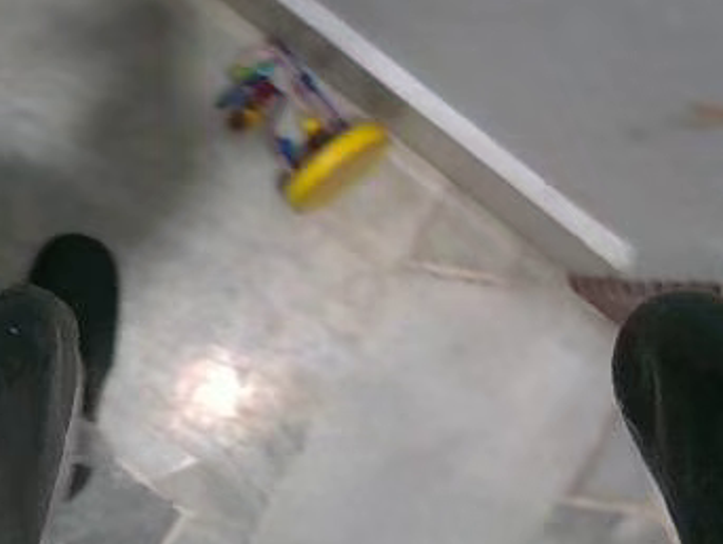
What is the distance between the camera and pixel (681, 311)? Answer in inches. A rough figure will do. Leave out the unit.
4
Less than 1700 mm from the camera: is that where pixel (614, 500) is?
Yes.
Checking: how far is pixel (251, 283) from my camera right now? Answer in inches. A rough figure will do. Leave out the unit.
26
